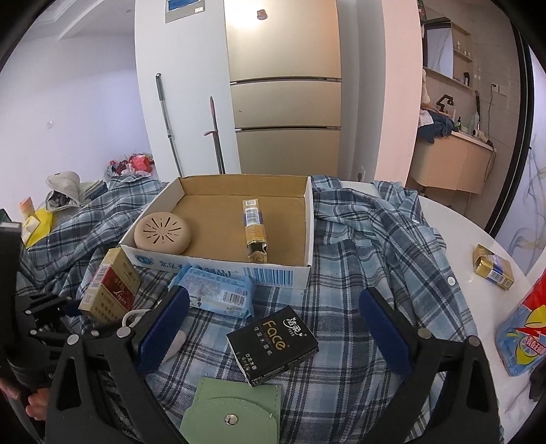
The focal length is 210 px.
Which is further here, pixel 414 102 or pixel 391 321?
pixel 414 102

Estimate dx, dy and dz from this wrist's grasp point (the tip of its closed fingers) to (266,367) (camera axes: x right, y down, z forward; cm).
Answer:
(-0.6, 6.8, 0.3)

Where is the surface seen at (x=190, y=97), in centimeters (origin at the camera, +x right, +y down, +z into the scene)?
(-60.9, -97.1, 126.1)

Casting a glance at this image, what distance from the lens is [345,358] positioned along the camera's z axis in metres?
0.15

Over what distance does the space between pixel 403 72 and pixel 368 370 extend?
4.075ft

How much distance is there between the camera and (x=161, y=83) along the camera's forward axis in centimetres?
116.5

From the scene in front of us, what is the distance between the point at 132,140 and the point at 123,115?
0.44m

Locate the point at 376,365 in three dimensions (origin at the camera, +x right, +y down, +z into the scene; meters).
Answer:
(0.083, 0.109, 0.126)

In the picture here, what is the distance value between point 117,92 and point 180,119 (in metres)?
1.96

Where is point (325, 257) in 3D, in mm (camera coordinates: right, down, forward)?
(65, 35, 249)

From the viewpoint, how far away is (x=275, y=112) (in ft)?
2.88

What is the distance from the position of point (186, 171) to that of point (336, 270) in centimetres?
173.0

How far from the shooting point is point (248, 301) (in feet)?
0.60

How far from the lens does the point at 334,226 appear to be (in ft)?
0.96

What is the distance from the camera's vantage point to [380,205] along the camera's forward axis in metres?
0.24

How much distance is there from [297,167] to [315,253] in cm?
87.0

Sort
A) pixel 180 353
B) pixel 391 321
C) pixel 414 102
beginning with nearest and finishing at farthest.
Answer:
pixel 391 321, pixel 180 353, pixel 414 102

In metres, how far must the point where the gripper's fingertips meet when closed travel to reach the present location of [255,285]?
0.09

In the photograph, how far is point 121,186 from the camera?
371mm

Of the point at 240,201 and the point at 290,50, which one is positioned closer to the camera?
the point at 240,201

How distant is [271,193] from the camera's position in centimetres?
34.9

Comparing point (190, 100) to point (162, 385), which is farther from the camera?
point (190, 100)

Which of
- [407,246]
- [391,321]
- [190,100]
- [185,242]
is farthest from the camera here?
[190,100]

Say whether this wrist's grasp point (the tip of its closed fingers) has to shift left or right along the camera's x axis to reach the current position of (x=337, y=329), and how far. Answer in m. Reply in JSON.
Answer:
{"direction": "right", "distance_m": 0.059}

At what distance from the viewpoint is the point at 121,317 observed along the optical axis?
0.17 meters

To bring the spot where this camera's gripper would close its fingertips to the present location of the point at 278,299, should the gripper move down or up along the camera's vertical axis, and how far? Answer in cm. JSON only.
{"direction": "down", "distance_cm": 3.6}

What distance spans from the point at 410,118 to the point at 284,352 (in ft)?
4.09
